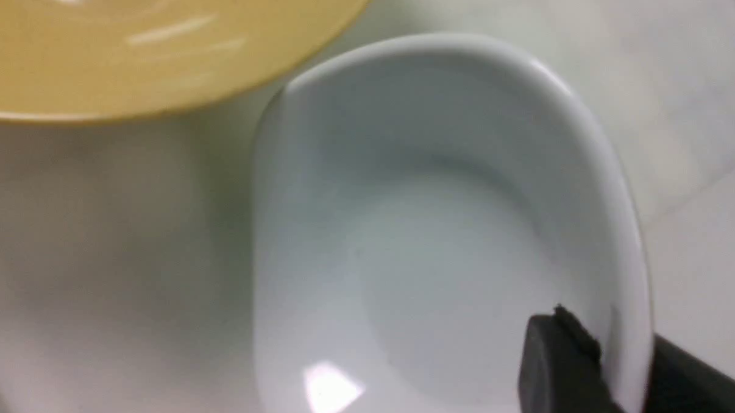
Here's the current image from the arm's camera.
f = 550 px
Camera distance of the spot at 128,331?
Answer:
22 centimetres
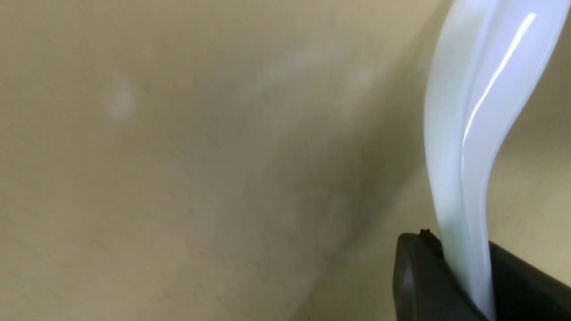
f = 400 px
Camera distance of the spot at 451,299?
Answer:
8 centimetres
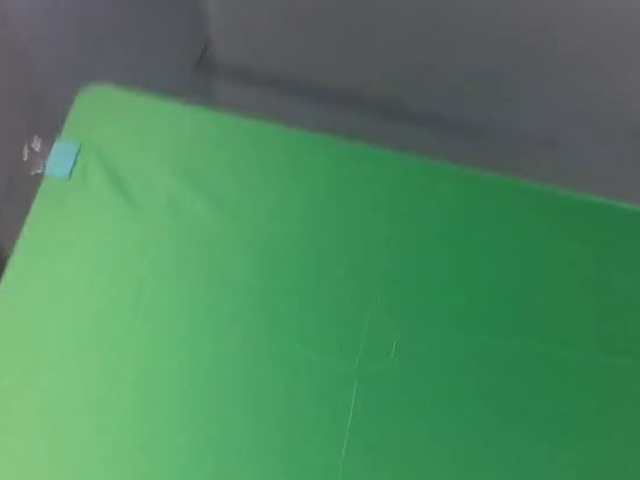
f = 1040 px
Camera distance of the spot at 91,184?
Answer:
58 centimetres
